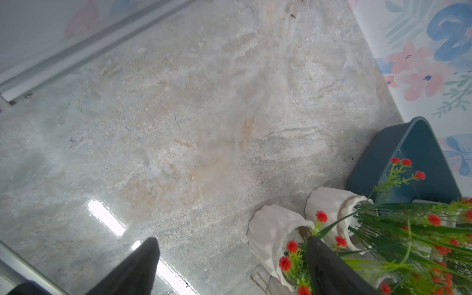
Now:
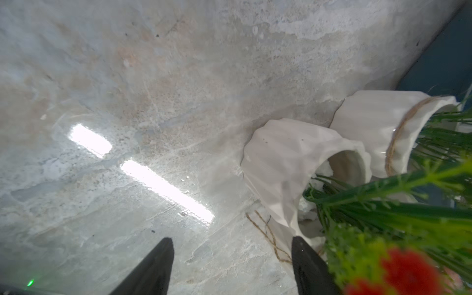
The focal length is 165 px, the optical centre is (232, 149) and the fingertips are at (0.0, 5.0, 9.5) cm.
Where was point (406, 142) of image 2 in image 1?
[343, 222]
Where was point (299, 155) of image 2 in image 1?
[279, 228]
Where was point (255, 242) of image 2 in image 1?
out of view
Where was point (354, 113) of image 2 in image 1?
[316, 202]
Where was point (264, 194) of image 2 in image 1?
[261, 253]
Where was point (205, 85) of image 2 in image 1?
[228, 186]
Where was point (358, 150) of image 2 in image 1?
[309, 226]
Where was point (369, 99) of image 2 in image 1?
[323, 193]
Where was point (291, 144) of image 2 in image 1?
[275, 221]
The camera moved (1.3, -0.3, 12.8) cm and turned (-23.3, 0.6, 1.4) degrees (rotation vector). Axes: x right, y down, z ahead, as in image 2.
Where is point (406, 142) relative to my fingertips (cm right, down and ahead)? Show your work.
Match in image 1: (343, 222)
Lens distortion: small
Without the rotation = (343, 222) rotated by (23.3, -0.6, -1.4) degrees = (332, 148)
Shift in x = 332 − 406 = -74 px
Pixels from centre = 332 − 232 = 100 px
Depth = (focal length × move right − pixels from centre × move ahead) ÷ shift = (165 × 1.3 − 100 × 12.8) ÷ (-74) = (214.5 − 1280) ÷ (-74) = -1065.5 ÷ (-74) = 14.4 cm
Right of the camera = (x − centre x) × depth ÷ focal length = (406 − 232) × 14.4 ÷ 165 = 15.2 cm
Down from the camera = (y − centre y) × depth ÷ focal length = (142 − 149) × 14.4 ÷ 165 = -0.6 cm
From the fingertips = (right, down, depth) − fingertips = (15.2, -0.6, 14.4) − (0.0, 5.0, 9.5) = (15.2, -5.6, 4.9) cm
Between the fingers? no
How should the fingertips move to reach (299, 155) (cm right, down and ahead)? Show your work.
Match in image 1: (279, 228)
Lens distortion: small
Without the rotation = (279, 228) rotated by (23.3, -0.6, -1.4) degrees = (274, 154)
Shift in x = 274 − 299 = -25 px
Pixels from centre = 274 − 232 = 42 px
Depth = (focal length × move right − pixels from centre × move ahead) ÷ shift = (165 × 1.3 − 42 × 12.8) ÷ (-25) = (214.5 − 537.6) ÷ (-25) = -323.1 ÷ (-25) = 12.9 cm
Right of the camera = (x − centre x) × depth ÷ focal length = (299 − 232) × 12.9 ÷ 165 = 5.2 cm
Down from the camera = (y − centre y) × depth ÷ focal length = (155 − 149) × 12.9 ÷ 165 = 0.5 cm
From the fingertips = (right, down, depth) − fingertips = (5.2, 0.5, 12.9) − (0.0, 5.0, 9.5) = (5.2, -4.5, 3.4) cm
Between the fingers? no
